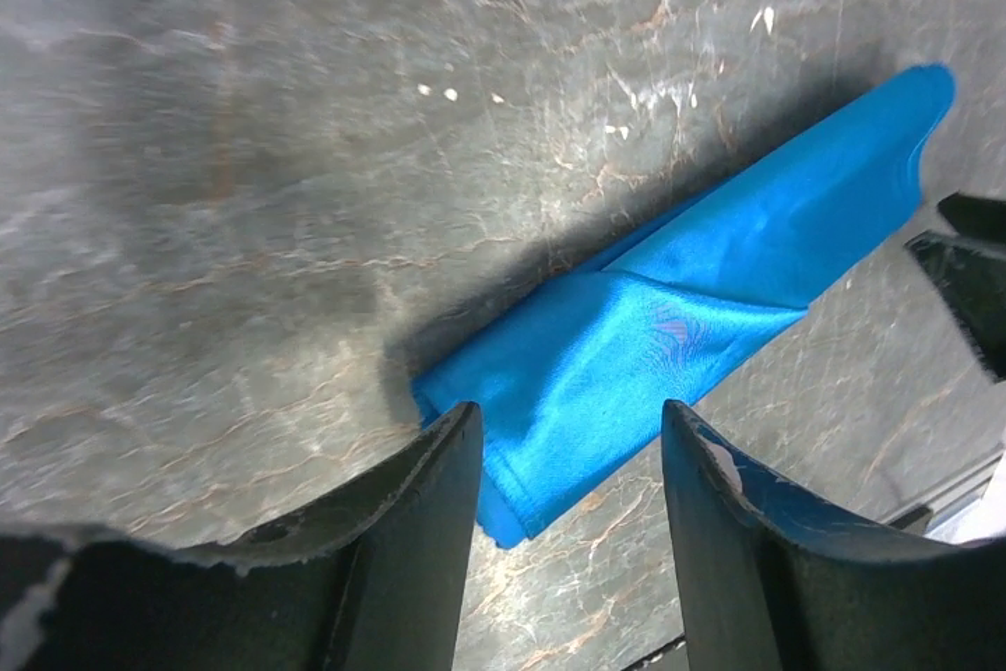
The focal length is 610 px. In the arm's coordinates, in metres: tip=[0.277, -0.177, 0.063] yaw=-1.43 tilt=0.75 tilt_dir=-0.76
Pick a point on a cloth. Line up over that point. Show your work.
Cloth: at (626, 336)
Spot straight below the gripper: (487, 352)
Error right in the picture ≈ 0.043 m
Error up in the picture ≈ -0.002 m
Picture right, in the arm's axes = (cos(yaw), sin(yaw)) = (cos(-1.43), sin(-1.43)) = (0.140, -0.990)
Picture up, in the arm's axes = (-sin(yaw), cos(yaw)) = (0.990, 0.140)
Move = error right × picture right + error up × picture up = 0.043 × (0.140, -0.990) + (-0.002) × (0.990, 0.140) = (0.004, -0.043) m
New position = tip + move = (0.277, -0.177) + (0.004, -0.043) = (0.281, -0.220) m
Distance to move = √(0.004² + (-0.043)²) = 0.043 m
Lined up before moving (within 0.02 m)? 0.043 ≥ 0.02, so no
